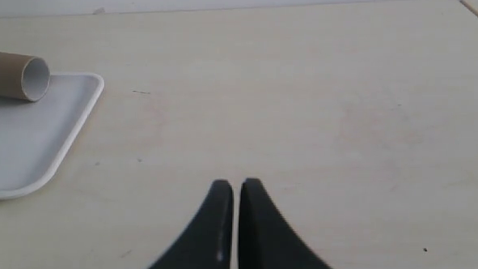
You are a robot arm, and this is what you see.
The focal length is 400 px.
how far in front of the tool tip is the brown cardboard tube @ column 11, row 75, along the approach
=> 32.5 centimetres
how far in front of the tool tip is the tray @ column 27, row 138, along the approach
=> 27.5 centimetres
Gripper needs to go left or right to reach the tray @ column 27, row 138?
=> left
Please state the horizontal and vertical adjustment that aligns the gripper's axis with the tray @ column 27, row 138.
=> left by 21.4 centimetres; down by 10.7 centimetres
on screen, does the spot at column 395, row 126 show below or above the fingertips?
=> above
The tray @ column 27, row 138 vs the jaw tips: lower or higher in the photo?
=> higher
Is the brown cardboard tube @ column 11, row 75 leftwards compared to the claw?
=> yes
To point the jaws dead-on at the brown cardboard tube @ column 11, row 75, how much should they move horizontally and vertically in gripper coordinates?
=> left by 24.6 centimetres; down by 5.5 centimetres
